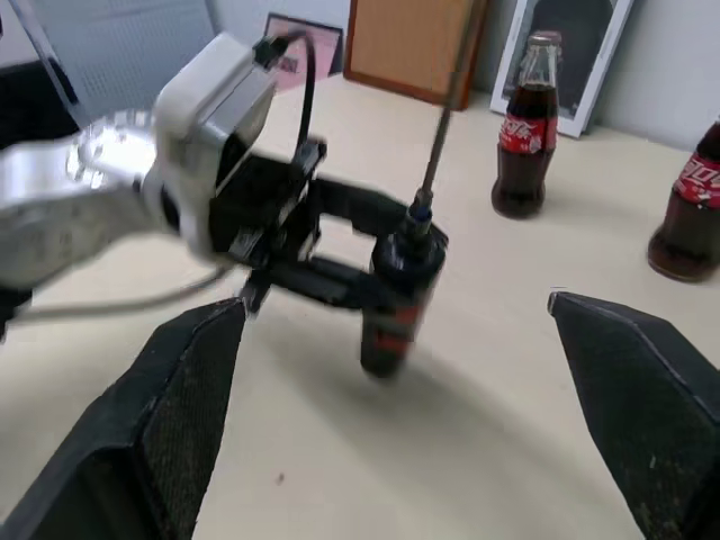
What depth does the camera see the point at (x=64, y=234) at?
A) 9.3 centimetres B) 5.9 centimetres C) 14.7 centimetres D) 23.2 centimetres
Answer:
D
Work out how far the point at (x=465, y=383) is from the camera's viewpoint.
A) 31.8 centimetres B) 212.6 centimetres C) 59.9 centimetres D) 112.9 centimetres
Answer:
A
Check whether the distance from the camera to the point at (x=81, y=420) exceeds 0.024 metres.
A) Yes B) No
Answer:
A
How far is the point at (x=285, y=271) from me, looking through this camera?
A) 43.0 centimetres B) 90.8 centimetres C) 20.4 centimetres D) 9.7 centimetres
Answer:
C
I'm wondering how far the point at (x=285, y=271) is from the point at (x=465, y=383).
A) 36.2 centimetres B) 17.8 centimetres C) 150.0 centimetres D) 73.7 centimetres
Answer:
B
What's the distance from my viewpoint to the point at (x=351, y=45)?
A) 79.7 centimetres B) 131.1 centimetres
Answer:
A
